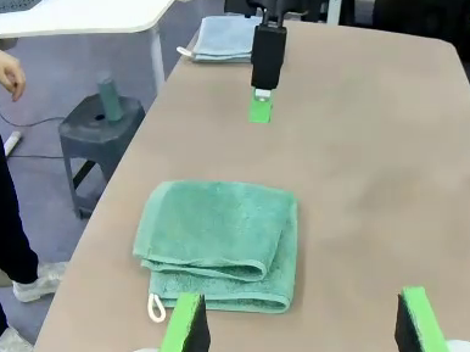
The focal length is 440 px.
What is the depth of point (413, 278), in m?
0.526
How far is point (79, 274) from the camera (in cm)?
49.2
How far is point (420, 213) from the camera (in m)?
0.602
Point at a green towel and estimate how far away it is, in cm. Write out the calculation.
Location: (220, 261)
Edge pixels: (136, 241), (297, 250)
Apparent size = sqrt((297 - 136)^2 + (250 - 241)^2) = 161 px
Physical size ≈ 19.6 cm
Distance from the camera = focal length * physical size / apparent size = 440 * 19.6 / 161 = 53.6 cm
